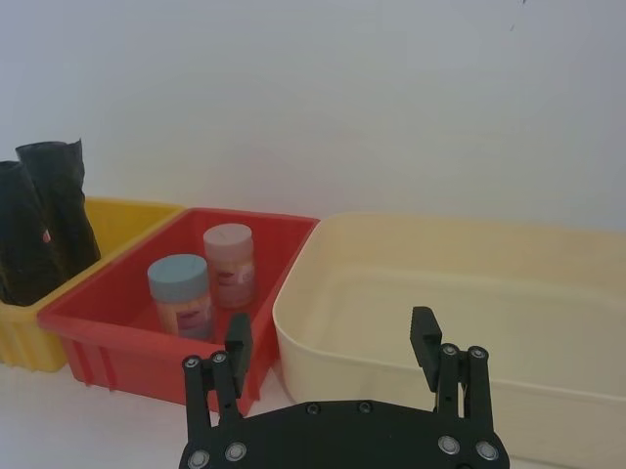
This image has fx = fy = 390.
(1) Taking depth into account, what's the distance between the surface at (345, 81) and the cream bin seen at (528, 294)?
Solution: 321 mm
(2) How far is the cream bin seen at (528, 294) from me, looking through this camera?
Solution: 430 mm
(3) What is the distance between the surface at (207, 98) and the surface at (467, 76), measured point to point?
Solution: 319 mm
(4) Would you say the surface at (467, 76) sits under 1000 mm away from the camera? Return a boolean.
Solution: True
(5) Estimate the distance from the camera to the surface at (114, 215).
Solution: 513 mm
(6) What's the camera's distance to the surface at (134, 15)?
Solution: 483 mm
